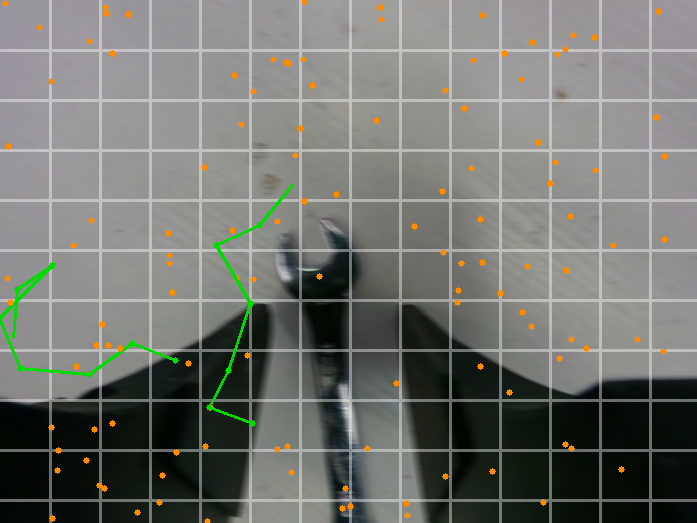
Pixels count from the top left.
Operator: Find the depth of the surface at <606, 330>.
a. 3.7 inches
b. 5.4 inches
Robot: b. 5.4 inches
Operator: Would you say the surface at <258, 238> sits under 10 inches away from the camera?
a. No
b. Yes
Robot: b. Yes
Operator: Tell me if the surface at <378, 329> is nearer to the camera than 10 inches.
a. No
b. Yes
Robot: b. Yes
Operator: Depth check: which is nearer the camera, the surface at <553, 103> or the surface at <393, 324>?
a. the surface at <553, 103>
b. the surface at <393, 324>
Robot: a. the surface at <553, 103>
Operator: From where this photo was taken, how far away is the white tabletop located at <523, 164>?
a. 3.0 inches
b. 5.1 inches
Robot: b. 5.1 inches
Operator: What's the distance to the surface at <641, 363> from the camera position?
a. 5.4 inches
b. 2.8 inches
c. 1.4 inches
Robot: a. 5.4 inches
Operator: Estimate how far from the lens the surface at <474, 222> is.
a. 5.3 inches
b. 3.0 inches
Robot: a. 5.3 inches
